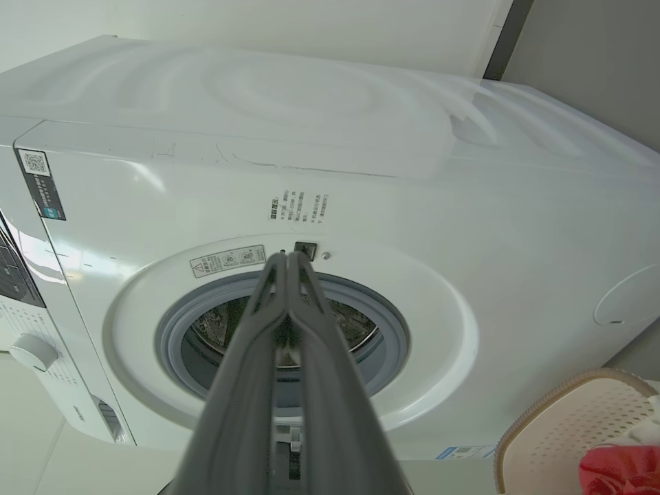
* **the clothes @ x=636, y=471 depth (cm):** 43.6
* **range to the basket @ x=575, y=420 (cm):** 48.5
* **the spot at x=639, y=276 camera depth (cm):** 40.0
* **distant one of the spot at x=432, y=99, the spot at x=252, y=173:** spot at x=432, y=99
